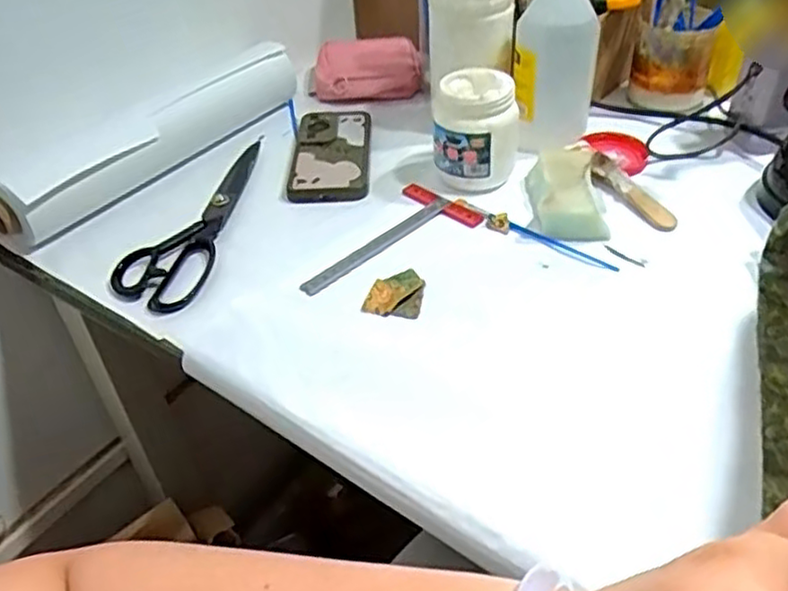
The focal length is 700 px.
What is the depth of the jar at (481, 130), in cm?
65.1
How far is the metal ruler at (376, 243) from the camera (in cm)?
60.9
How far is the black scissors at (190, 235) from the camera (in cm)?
65.1
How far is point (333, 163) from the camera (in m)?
0.71
